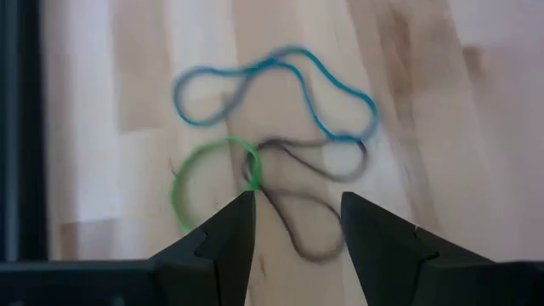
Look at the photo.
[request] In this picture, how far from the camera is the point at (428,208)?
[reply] 15.1 centimetres
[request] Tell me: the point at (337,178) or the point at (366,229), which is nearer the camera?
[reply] The point at (366,229)
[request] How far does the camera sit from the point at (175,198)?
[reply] 17.1 centimetres
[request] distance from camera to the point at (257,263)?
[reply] 16.0 centimetres
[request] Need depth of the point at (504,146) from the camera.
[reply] 14.9 centimetres
